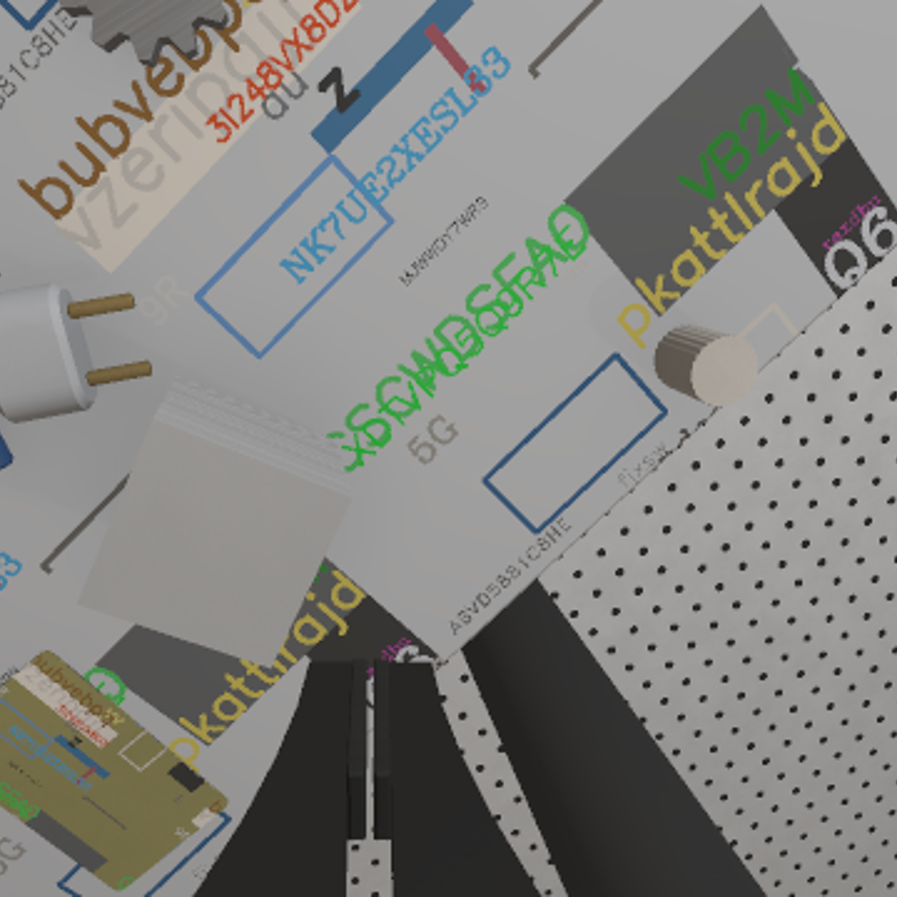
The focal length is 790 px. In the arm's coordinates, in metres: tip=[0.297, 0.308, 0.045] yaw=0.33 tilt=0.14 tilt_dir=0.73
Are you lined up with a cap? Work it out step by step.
Cap: pixel (706, 365)
Going straight down, the gripper lands at: (334, 513)
Gap right in the image ≈ 0.112 m
Gap up in the image ≈ 0.029 m
Image right, in the arm's axes = (cos(yaw), sin(yaw)) = (cos(0.33), sin(0.33)) = (0.946, 0.324)
Image up, in the arm's axes = (-sin(yaw), cos(yaw)) = (-0.324, 0.946)
Move = gap right × image right + gap up × image up = 0.112 × (0.946, 0.324) + 0.029 × (-0.324, 0.946) = (0.097, 0.064) m
New position = tip + move = (0.297, 0.308) + (0.097, 0.064) = (0.394, 0.372) m
Distance to move = √(0.097² + 0.064²) = 0.116 m
Lined up (within 0.02 m)? 0.116 ≥ 0.02, so no
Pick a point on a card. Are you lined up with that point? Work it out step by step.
Card: pixel (78, 771)
Going straight down, the gripper lands at: (334, 513)
Gap right in the image ≈ -0.085 m
Gap up in the image ≈ -0.109 m
Image right, in the arm's axes = (cos(yaw), sin(yaw)) = (cos(0.33), sin(0.33)) = (0.946, 0.324)
Image up, in the arm's axes = (-sin(yaw), cos(yaw)) = (-0.324, 0.946)
Move = gap right × image right + gap up × image up = -0.085 × (0.946, 0.324) + (-0.109) × (-0.324, 0.946) = (-0.045, -0.131) m
New position = tip + move = (0.297, 0.308) + (-0.045, -0.131) = (0.252, 0.177) m
Distance to move = √((-0.045)² + (-0.131)²) = 0.139 m
Lined up (within 0.02 m)? 0.139 ≥ 0.02, so no
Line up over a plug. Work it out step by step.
Plug: pixel (43, 350)
Going straight down, the gripper lands at: (334, 513)
Gap right in the image ≈ -0.073 m
Gap up in the image ≈ 0.038 m
Image right, in the arm's axes = (cos(yaw), sin(yaw)) = (cos(0.33), sin(0.33)) = (0.946, 0.324)
Image up, in the arm's axes = (-sin(yaw), cos(yaw)) = (-0.324, 0.946)
Move = gap right × image right + gap up × image up = -0.073 × (0.946, 0.324) + 0.038 × (-0.324, 0.946) = (-0.081, 0.012) m
New position = tip + move = (0.297, 0.308) + (-0.081, 0.012) = (0.216, 0.320) m
Distance to move = √((-0.081)² + 0.012²) = 0.082 m
Already lined up (within 0.02 m)? 0.082 ≥ 0.02, so no
